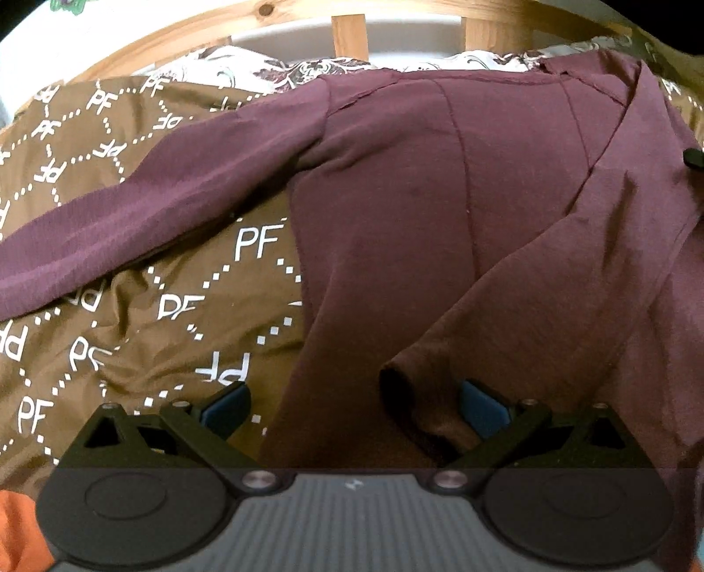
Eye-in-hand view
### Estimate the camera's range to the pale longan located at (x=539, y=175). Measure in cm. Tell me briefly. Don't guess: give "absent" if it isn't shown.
absent

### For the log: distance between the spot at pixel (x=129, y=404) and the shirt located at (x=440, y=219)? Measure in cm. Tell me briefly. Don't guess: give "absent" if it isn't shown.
Straight line: 23.1cm.

